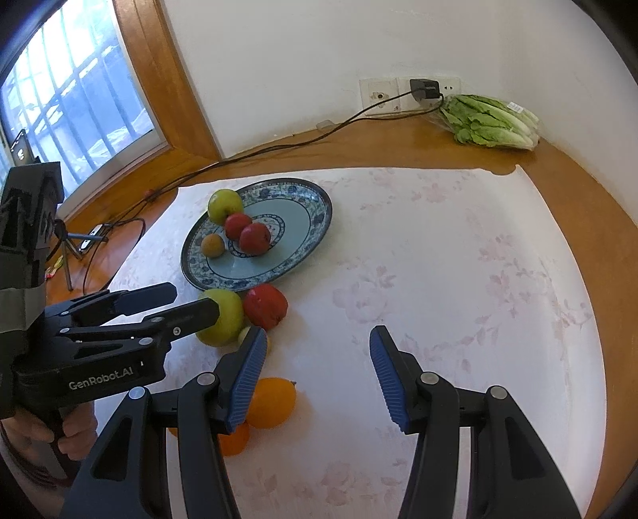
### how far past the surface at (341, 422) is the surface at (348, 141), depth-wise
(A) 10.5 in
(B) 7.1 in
A

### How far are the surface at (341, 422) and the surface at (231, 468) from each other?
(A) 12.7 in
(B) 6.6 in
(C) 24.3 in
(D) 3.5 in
D

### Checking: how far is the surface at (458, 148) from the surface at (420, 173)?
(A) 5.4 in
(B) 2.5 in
A

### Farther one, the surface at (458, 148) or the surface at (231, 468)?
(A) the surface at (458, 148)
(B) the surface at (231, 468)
A

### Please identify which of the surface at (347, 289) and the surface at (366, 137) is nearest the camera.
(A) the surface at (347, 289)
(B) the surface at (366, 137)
A

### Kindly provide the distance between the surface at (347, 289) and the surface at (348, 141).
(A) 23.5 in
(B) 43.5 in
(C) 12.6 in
C

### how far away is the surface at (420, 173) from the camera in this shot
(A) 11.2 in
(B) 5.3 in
A

